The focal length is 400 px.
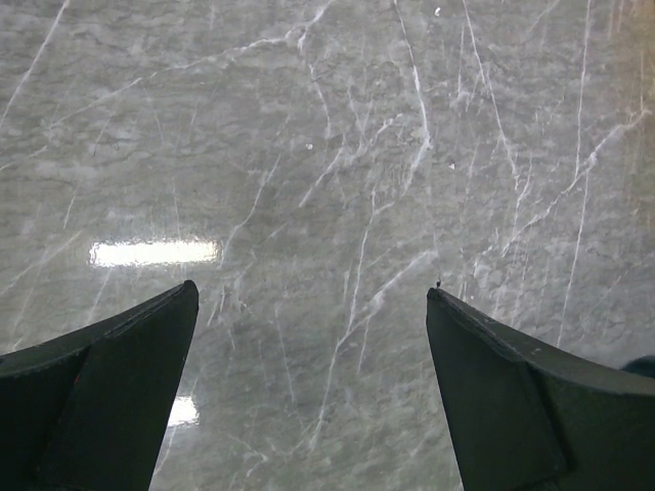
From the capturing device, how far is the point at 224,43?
1.353 feet

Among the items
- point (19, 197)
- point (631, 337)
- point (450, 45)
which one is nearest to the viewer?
point (19, 197)

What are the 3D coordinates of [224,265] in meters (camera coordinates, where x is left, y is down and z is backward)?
(0.099, 0.017, -0.391)

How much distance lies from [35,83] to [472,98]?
47.0 cm

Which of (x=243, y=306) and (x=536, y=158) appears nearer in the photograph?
(x=243, y=306)

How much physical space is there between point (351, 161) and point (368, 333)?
189mm

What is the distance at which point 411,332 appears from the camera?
1.457 ft

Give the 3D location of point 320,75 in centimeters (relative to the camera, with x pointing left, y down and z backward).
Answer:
(0.6, -19.1, -44.2)

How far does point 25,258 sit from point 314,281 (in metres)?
0.261

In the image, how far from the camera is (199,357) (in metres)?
0.376

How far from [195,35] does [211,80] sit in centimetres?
4.9

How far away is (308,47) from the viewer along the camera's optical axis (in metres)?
0.441

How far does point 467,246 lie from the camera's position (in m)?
0.477

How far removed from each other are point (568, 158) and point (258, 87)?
16.57 inches

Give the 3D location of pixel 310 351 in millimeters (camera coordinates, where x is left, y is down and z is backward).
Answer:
(16, 105, -409)

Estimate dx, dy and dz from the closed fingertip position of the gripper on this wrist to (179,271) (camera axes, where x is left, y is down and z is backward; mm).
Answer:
(133, 5, -229)

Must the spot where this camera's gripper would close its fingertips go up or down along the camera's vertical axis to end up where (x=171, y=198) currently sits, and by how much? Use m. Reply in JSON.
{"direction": "up", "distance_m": 0.065}

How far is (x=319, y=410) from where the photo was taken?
405 mm

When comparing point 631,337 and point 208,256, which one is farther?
point 631,337

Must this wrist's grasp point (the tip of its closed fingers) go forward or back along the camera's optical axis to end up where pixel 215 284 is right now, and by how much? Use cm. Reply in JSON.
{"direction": "forward", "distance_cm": 23.8}

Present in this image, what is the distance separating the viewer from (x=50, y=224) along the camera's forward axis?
0.350 m

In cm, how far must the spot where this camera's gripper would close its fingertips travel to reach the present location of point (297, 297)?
26.3

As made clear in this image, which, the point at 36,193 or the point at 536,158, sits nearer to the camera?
the point at 36,193

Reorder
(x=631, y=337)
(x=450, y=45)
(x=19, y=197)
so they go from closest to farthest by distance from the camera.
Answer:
(x=19, y=197)
(x=450, y=45)
(x=631, y=337)

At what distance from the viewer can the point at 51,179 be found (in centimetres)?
35.4

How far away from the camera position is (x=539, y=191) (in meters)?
0.518

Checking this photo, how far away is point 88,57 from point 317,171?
0.795 ft
